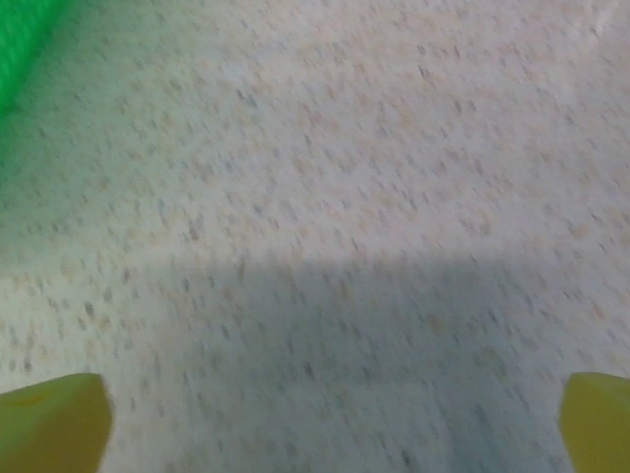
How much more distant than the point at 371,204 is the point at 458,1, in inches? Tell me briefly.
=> Something like 2.6 inches.
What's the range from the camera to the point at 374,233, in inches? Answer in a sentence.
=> That's 7.4 inches.
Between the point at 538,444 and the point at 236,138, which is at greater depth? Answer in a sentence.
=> It's the point at 236,138.
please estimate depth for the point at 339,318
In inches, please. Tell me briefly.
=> Maybe 6.8 inches.
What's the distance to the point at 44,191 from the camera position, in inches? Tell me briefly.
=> Around 7.5 inches.
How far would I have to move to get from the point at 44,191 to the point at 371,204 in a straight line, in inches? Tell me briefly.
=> Somewhere around 5.0 inches.
